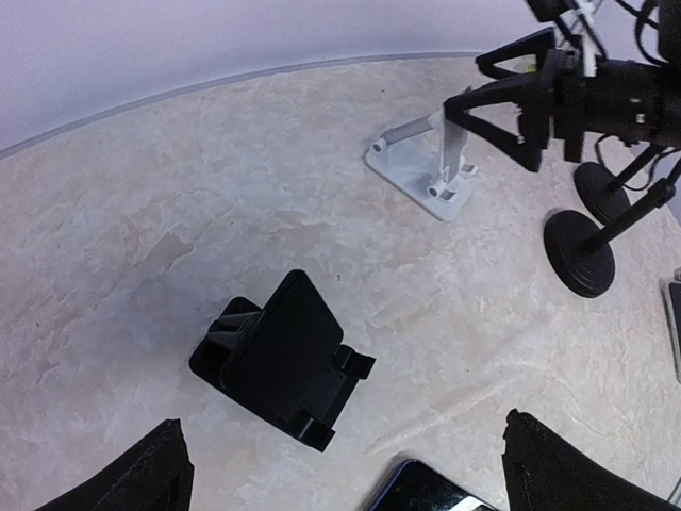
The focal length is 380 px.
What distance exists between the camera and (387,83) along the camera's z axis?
45.3 centimetres

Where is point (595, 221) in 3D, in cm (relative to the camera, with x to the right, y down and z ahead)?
(34.4, -4.6, 42.9)

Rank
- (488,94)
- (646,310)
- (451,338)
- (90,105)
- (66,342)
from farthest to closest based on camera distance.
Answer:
(646,310) → (90,105) → (451,338) → (66,342) → (488,94)

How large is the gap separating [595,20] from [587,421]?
0.769 meters

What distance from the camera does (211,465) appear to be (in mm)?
229

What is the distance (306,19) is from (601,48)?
1.144 feet

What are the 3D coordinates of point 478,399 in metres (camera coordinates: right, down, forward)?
(0.117, 0.123, 0.292)

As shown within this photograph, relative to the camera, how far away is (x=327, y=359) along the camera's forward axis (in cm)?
21.4

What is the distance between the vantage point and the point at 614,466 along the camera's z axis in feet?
0.920

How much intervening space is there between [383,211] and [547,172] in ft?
0.861

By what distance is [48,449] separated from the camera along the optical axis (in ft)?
0.653

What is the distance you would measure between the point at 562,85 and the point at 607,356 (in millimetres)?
311

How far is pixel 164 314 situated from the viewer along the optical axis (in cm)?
27.1

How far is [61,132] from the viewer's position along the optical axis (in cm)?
32.6

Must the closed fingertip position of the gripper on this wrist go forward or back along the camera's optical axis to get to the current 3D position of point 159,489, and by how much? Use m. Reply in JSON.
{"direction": "back", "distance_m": 0.019}

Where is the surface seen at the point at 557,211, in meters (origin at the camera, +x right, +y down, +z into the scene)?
(0.271, -0.056, 0.418)

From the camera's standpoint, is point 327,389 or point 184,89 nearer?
point 327,389

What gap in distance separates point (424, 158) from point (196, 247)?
25.4cm

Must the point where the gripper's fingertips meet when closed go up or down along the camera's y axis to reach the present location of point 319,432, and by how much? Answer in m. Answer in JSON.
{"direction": "down", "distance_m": 0.057}

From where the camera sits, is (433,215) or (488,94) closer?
(488,94)

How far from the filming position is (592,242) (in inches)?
14.45

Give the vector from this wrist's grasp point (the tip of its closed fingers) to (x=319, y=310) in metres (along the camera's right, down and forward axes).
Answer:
(-0.013, -0.022, 0.106)

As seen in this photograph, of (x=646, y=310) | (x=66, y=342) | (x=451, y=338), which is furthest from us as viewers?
(x=646, y=310)

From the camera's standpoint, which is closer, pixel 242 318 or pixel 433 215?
pixel 242 318

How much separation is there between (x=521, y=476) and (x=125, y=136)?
41.8 cm

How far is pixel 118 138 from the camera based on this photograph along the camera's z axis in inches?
13.13

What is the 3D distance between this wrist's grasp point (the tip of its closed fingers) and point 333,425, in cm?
18.3
